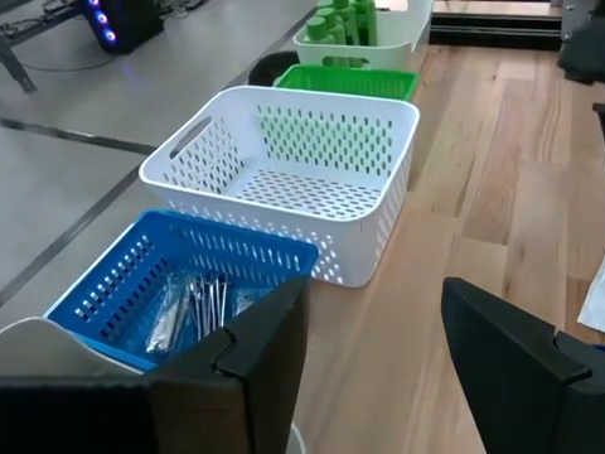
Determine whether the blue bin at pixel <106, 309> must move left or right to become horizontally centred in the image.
Right.
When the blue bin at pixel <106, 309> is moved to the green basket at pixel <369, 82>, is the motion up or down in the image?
Up.
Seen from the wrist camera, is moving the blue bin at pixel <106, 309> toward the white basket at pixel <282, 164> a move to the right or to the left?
Right.
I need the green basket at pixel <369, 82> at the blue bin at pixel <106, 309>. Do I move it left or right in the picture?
Left.
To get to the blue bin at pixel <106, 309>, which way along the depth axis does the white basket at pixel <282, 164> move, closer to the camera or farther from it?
Closer.
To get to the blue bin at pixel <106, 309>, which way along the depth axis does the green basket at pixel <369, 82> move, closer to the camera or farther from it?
Closer.
